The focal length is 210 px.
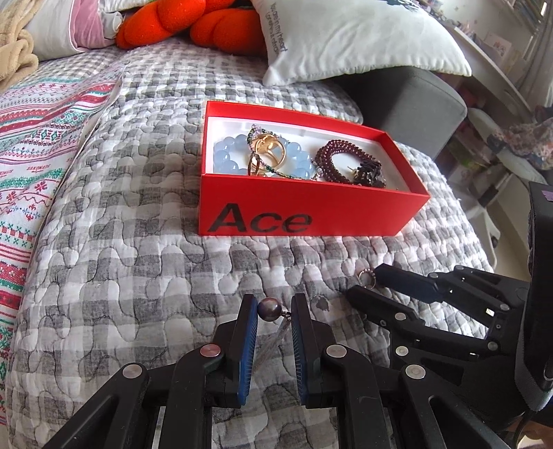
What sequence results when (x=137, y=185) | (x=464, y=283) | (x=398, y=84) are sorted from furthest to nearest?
(x=398, y=84) > (x=137, y=185) > (x=464, y=283)

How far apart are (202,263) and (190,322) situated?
4.2 cm

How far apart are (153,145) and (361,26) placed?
38.9 centimetres

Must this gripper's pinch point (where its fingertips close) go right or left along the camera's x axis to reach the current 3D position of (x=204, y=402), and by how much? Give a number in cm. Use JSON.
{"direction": "left", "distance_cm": 2.0}

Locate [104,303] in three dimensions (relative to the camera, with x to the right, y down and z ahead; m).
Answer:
(-0.105, 0.043, 0.124)

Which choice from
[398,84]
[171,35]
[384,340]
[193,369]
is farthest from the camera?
[171,35]

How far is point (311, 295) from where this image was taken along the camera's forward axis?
17.1cm

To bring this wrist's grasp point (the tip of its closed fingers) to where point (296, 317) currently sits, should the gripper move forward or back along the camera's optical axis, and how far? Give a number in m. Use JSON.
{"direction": "back", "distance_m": 0.031}

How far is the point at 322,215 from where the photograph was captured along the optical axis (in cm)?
18.2

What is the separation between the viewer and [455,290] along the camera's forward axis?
14.0 cm

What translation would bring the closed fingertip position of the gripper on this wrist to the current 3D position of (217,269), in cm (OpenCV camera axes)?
(-3.9, -1.0, 3.4)

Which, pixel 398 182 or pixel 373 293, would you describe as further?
pixel 398 182

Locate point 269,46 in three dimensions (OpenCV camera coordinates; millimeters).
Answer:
(-16, -344, 382)

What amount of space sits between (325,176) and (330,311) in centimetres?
10.3

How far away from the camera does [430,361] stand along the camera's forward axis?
9.7 centimetres

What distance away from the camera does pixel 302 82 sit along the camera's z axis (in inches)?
17.56

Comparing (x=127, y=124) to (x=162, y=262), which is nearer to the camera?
(x=162, y=262)

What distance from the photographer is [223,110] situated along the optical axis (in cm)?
19.2

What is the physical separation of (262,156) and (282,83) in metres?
0.308

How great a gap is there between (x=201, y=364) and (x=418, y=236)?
24.8 centimetres

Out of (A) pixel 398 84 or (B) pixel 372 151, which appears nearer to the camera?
(B) pixel 372 151

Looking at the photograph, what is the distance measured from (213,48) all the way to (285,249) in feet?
1.940

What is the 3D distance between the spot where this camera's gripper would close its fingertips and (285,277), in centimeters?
4.6

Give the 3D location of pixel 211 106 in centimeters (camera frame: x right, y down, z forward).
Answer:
(-5.5, -10.3, 18.6)

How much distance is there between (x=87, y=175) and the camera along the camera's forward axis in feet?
0.586

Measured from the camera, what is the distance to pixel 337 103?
1.427ft

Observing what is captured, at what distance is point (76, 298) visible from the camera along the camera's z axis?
0.394 ft
